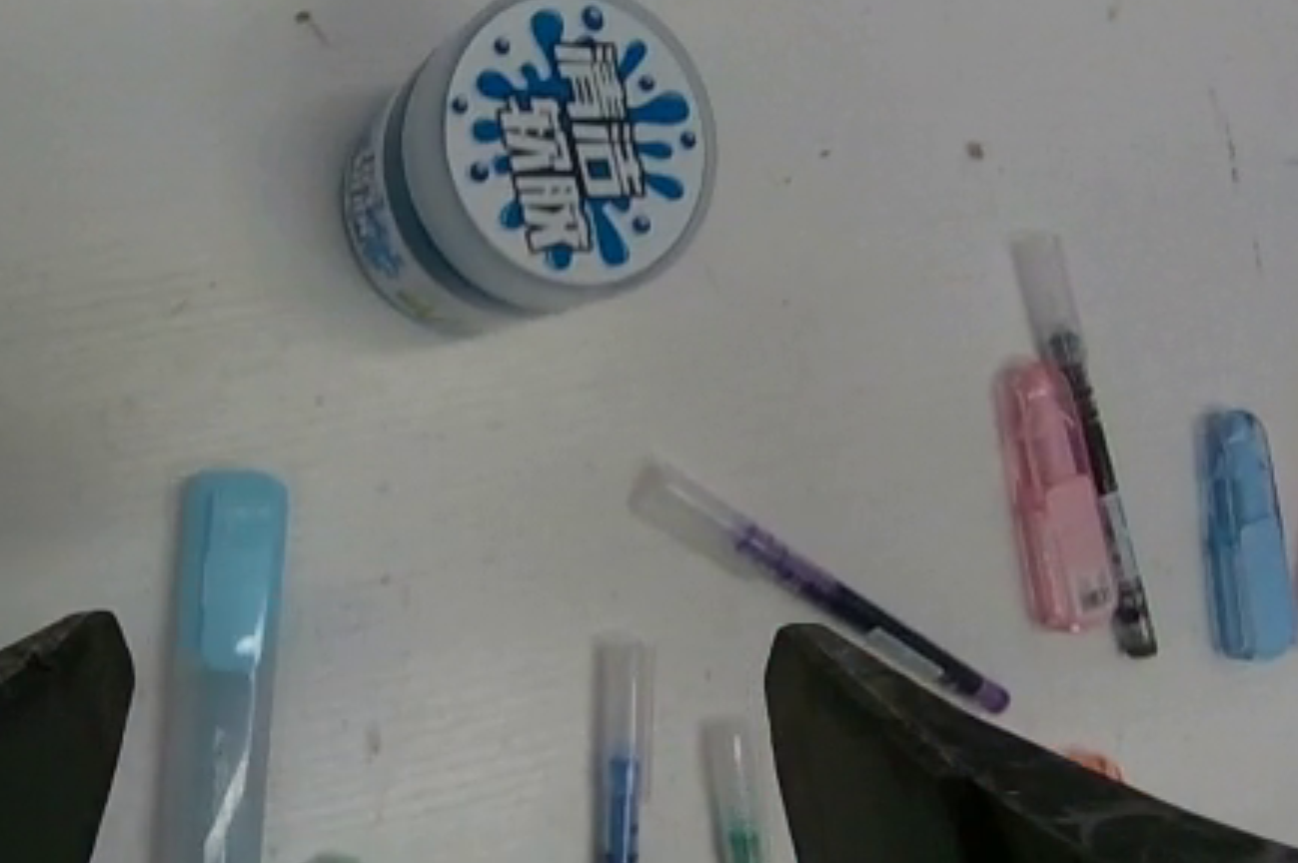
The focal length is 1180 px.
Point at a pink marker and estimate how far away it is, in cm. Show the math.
Position in the image: (1050, 474)
Opposite edges: (1030, 360), (1077, 629)
Size in the image = √((1077 − 1030)² + (629 − 360)²) = 273 px
Real size ≈ 8.5 cm
Distance = focal length × real size ÷ size in the image = 1180 × 8.5 ÷ 273 = 36.7 cm
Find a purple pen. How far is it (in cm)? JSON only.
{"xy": [669, 501], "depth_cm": 32.6}
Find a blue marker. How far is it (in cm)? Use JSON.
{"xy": [622, 666], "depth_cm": 32.2}
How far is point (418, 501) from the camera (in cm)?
30.0
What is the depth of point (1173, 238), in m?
0.388
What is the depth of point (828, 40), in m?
0.337
